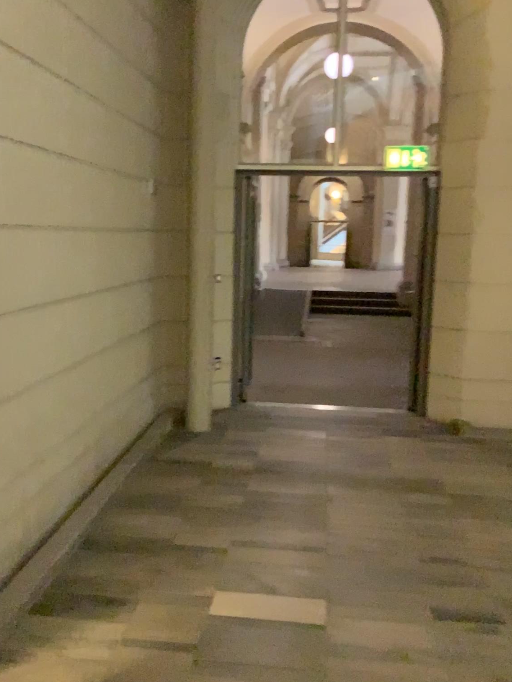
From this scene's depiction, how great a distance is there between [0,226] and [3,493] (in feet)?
3.87

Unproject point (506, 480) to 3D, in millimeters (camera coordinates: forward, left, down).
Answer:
(4767, -1648, 911)

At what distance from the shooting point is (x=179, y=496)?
4.32 m

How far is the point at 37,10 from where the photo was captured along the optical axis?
10.6 ft

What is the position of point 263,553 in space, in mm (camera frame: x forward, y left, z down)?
(3611, -39, 1065)

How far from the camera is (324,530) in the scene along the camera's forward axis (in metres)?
3.91

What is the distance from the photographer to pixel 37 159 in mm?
3343

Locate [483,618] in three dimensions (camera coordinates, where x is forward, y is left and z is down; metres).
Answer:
(3.08, -0.96, 1.17)

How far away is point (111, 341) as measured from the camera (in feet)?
15.5

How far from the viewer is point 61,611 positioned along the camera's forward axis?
2.99 meters

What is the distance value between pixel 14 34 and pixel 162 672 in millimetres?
2640

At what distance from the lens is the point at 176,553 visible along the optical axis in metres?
3.58

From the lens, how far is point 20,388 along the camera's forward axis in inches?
130

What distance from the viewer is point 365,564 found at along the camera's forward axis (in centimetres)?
353

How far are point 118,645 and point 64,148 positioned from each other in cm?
239

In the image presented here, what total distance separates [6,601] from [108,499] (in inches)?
48.8
